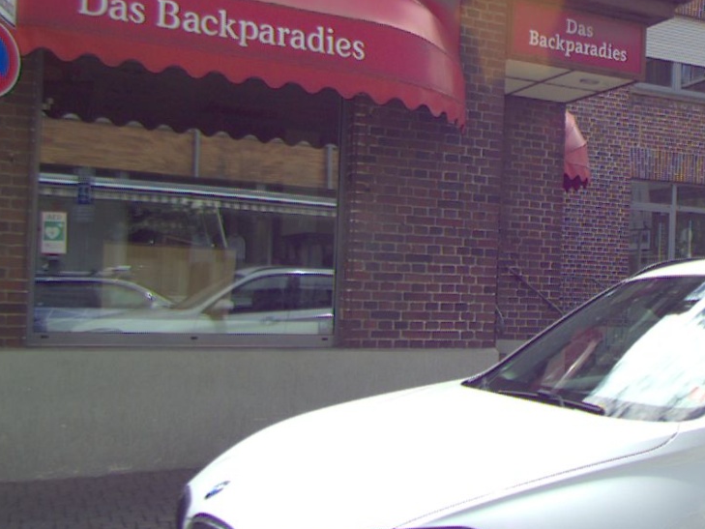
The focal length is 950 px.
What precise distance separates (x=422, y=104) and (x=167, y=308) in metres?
2.83

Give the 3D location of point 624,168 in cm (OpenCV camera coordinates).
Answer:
(476, -163, 1622)

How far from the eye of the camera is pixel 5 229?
23.2ft

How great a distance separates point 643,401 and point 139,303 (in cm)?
562

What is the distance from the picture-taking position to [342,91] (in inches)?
261

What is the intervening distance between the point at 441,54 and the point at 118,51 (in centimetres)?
228

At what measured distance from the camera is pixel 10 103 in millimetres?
7002

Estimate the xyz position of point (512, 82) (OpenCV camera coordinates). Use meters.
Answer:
(1.60, -1.75, 9.42)

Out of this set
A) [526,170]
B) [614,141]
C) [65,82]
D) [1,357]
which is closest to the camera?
[1,357]

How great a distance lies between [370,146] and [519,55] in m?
1.65

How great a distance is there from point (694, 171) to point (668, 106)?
4.16ft

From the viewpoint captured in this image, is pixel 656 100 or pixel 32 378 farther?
pixel 656 100

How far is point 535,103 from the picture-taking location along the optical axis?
32.5 feet

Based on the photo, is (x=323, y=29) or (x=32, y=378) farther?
(x=32, y=378)

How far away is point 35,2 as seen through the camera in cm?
611

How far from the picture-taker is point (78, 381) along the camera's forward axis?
7.18 m

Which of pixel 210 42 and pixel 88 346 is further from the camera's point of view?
pixel 88 346

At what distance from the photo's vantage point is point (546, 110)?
1001 cm

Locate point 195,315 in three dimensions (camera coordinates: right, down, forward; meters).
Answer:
(-1.17, 0.39, 7.84)

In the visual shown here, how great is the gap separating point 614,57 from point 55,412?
542 centimetres

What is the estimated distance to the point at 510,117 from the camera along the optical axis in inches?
389

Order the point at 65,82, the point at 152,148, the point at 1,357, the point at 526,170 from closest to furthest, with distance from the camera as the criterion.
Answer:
the point at 1,357, the point at 65,82, the point at 526,170, the point at 152,148

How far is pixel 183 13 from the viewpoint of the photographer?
6.40 metres
